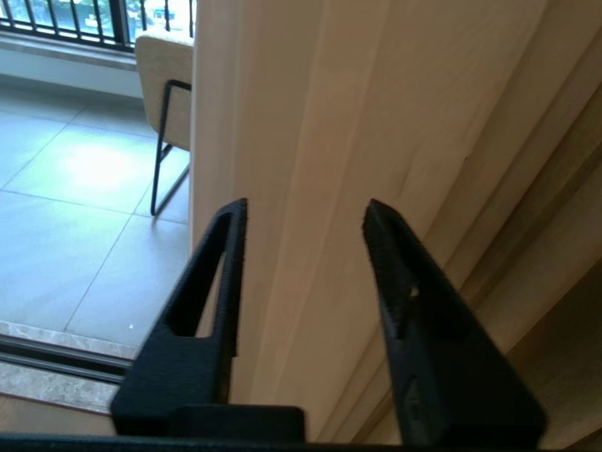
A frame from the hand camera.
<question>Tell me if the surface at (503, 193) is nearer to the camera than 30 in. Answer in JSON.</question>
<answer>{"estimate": true}</answer>
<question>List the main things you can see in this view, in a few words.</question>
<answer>Curtain, chair, tiled floor, railing, door track, gripper jaws</answer>
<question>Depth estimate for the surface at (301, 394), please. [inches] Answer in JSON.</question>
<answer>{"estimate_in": 21.6}</answer>
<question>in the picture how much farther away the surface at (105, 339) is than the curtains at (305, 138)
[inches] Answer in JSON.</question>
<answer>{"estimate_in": 39.7}</answer>
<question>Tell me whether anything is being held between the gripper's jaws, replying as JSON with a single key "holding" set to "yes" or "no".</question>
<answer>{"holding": "no"}</answer>
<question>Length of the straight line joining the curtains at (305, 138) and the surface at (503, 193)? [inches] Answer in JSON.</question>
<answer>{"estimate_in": 6.8}</answer>
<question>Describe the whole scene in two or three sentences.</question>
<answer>Two black gripper jaws reach in from the bottom of the view, in front of tan hanging folds that look like a curtain. To the left, past a floor track, is a bright area with pale grey tiles and a beige chair on a black metal frame. A dark railing with greenery behind it shows at the top left.</answer>
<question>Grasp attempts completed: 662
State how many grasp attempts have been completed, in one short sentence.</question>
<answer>662 grasp attempts have been completed.</answer>
